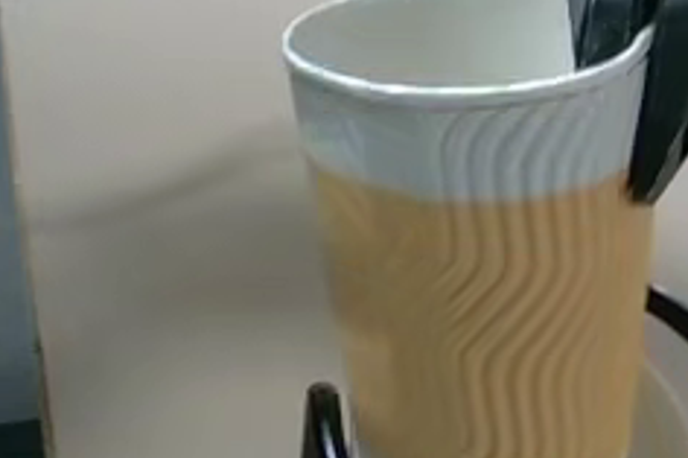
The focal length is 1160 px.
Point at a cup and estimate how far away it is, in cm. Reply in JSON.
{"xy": [485, 237], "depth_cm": 18.6}
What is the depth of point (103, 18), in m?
0.499
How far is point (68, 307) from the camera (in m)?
0.398
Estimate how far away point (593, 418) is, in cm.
21.1
